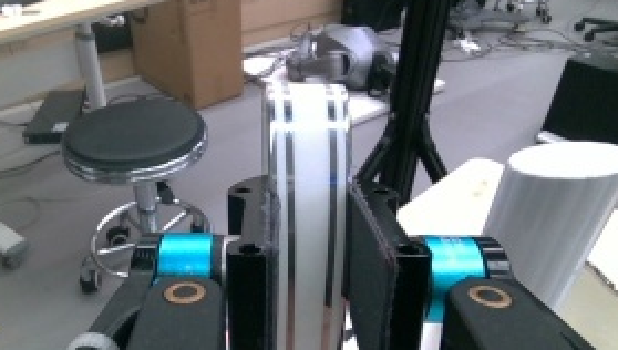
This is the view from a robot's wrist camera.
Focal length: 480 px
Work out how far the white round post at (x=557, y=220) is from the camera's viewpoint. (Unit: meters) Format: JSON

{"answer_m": 0.09}

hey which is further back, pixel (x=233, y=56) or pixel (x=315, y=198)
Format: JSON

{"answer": "pixel (x=233, y=56)"}

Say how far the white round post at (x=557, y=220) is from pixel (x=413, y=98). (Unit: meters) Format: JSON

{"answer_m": 1.25}

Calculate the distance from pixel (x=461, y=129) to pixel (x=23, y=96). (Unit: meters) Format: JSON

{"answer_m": 1.71}

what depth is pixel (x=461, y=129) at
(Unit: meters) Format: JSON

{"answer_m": 2.13}

